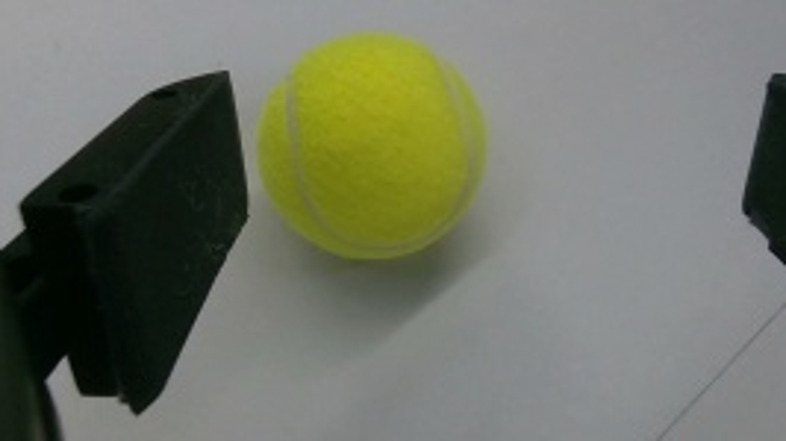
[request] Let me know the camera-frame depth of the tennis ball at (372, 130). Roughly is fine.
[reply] 16 centimetres
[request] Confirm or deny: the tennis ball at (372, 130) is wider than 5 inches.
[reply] no
